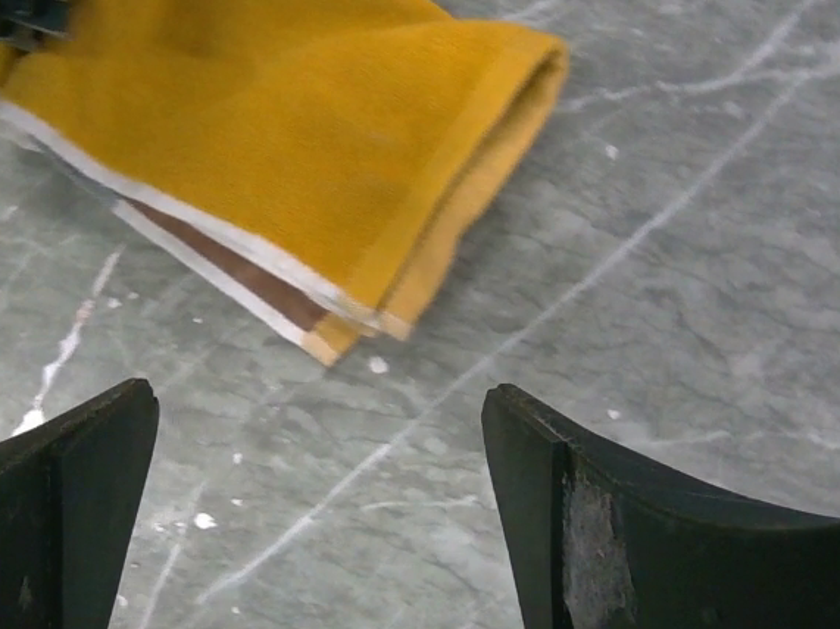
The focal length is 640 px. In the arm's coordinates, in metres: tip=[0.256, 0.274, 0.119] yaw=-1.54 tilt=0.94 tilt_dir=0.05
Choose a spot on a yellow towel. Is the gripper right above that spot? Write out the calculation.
Yellow towel: pixel (302, 118)
Spot straight below the gripper: (335, 386)
Error right in the picture ≈ -0.011 m
Error up in the picture ≈ 0.099 m
Picture right, in the arm's axes = (cos(yaw), sin(yaw)) = (cos(-1.54), sin(-1.54)) = (0.031, -1.000)
Picture up, in the arm's axes = (-sin(yaw), cos(yaw)) = (1.000, 0.031)
Move = error right × picture right + error up × picture up = -0.011 × (0.031, -1.000) + 0.099 × (1.000, 0.031) = (0.099, 0.014) m
New position = tip + move = (0.256, 0.274) + (0.099, 0.014) = (0.355, 0.288) m
Length of the move = √(0.099² + 0.014²) = 0.100 m
Lined up (within 0.02 m)? 0.100 ≥ 0.02, so no
